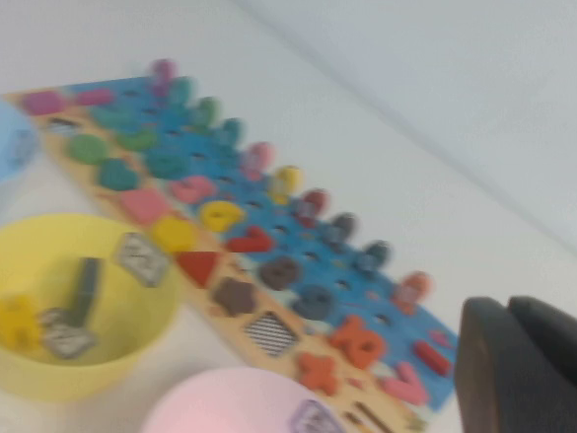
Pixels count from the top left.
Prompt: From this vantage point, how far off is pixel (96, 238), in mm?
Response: I'd estimate 393mm.

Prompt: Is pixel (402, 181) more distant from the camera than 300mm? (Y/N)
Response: Y

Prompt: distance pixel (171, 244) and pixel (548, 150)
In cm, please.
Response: Best guess: 46.6cm.

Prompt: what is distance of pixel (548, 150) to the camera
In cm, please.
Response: It's roughly 69.2cm from the lens.

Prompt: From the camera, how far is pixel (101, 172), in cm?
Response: It's 48.9cm away.

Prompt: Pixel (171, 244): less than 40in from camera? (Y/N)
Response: Y

